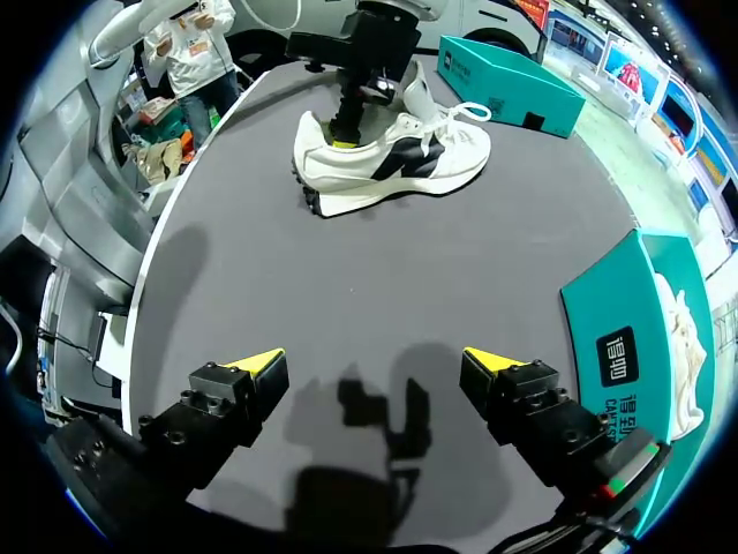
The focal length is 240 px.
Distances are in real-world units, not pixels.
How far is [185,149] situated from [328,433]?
2123 mm

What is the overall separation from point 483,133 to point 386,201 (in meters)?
0.19

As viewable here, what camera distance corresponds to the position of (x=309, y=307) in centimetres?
25.0

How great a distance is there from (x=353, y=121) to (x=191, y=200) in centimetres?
33.1

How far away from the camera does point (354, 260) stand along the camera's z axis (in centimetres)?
27.6

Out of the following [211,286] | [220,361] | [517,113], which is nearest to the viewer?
[220,361]

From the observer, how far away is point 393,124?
9.03 inches

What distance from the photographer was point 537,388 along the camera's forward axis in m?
0.06

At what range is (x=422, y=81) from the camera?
197mm

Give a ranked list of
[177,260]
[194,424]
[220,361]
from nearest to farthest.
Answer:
[194,424] → [220,361] → [177,260]

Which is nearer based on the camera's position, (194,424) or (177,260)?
(194,424)

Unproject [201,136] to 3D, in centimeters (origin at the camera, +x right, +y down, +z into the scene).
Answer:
(-86.6, -64.5, 87.2)

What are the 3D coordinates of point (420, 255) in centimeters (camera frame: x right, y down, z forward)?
(5.3, -1.1, 27.6)

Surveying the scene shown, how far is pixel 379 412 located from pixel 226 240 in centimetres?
28.9

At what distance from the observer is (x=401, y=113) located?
0.22 m

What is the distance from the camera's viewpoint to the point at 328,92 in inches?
19.91

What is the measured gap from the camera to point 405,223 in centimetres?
29.8

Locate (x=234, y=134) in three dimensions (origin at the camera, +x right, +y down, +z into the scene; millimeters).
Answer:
(-324, -304, 441)

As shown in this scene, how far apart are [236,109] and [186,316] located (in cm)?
61.6

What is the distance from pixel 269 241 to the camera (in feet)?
0.96

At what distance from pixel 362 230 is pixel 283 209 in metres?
0.12

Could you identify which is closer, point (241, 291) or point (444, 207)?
point (241, 291)

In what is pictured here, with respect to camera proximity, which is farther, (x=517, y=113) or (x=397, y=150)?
(x=517, y=113)
